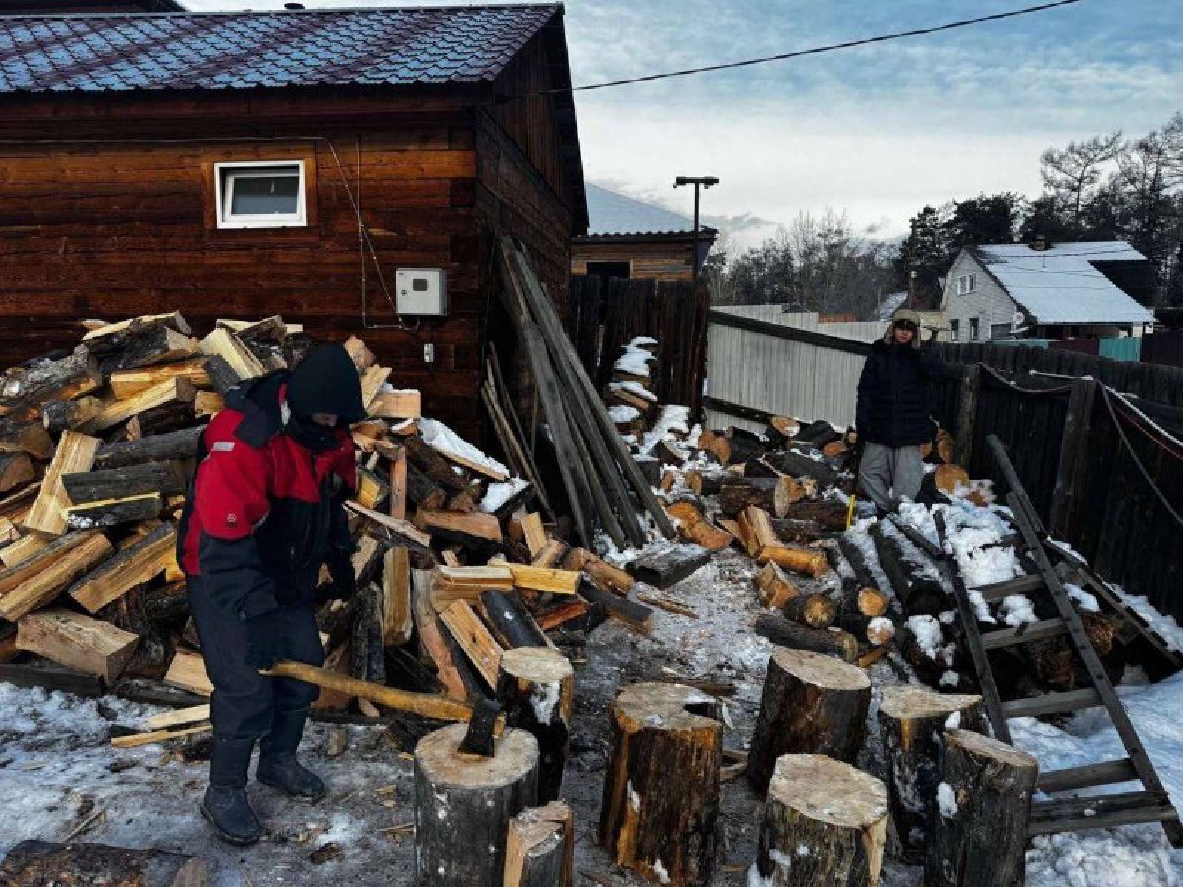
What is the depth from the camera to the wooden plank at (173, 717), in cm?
405.9
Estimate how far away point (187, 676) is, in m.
4.371
